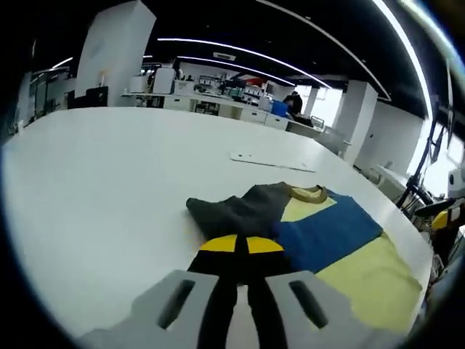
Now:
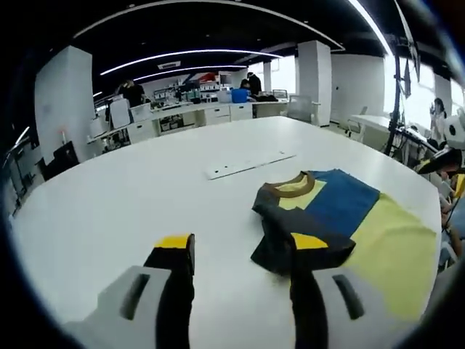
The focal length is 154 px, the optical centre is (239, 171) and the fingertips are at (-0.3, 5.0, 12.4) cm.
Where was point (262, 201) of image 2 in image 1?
[275, 192]
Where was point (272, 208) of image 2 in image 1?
[281, 203]
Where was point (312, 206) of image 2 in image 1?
[316, 215]
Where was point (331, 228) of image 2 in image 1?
[329, 241]
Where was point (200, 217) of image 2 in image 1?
[211, 183]
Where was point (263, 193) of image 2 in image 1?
[278, 188]
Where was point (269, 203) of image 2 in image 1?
[280, 198]
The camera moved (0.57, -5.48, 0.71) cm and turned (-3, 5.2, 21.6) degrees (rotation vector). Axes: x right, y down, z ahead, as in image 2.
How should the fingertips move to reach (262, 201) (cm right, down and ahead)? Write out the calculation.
Same point in image 1: (275, 192)
Lens distortion: small
With the camera's turn undone = (275, 192) rotated by (3, -5.2, -21.6) degrees = (264, 172)
Disparity in y = 172 - 201 = -29 px
Pixels from centre = 172 - 171 = 1 px
Depth = (focal length * move down - pixels from centre * move ahead) / disparity = (154 * (-5.48) - 1 * 0.71) / (-29) = (-843.92 - 0.71) / (-29) = -844.63 / (-29) = 29.1 cm
Right of the camera: about 4.5 cm
Down from the camera: about 5.6 cm
From the fingertips = (right, down, depth) - fingertips = (4.5, 5.6, 29.1) - (-0.3, 5.0, 12.4) = (4.8, 0.6, 16.7) cm
Between the fingers? no
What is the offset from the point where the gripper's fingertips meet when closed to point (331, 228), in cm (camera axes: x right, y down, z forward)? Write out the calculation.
Same point in image 1: (329, 241)
Lens distortion: too large to triangulate
Depth by eye: about 21.3 cm
Right of the camera: about 15.6 cm
Down from the camera: about 9.6 cm
From the fingertips = (right, down, depth) - fingertips = (15.6, 9.6, 21.3) - (-0.3, 5.0, 12.4) = (15.9, 4.6, 8.9) cm
Between the fingers? no
